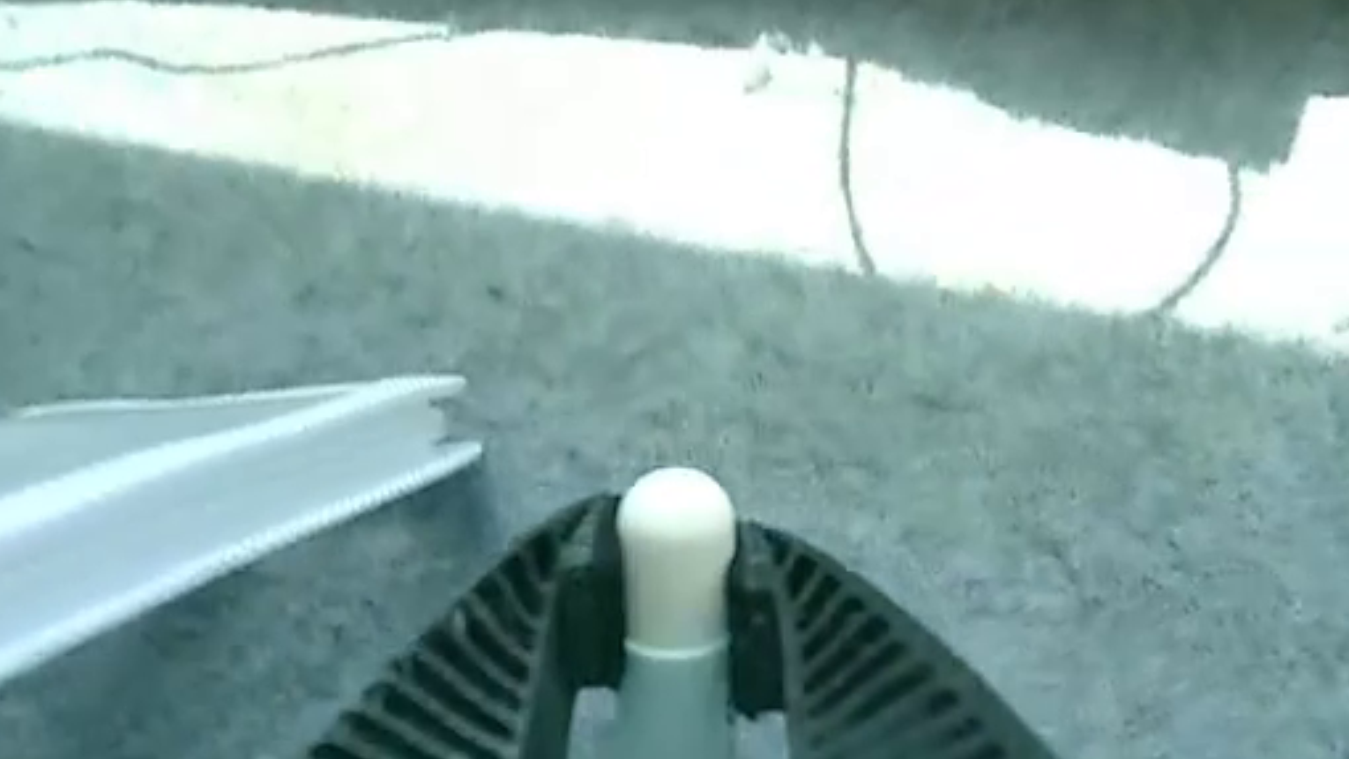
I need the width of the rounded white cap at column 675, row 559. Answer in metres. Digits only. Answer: 0.011
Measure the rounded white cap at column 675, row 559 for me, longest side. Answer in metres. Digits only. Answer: 0.018
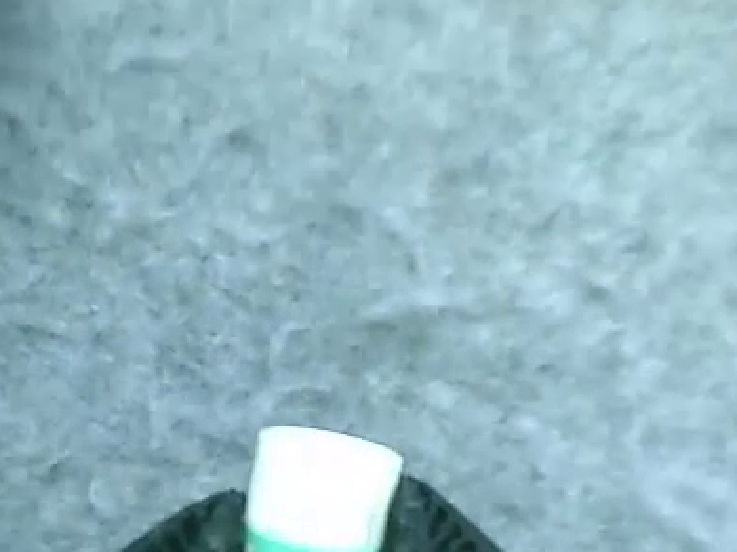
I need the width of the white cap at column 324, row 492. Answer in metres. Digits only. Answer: 0.020
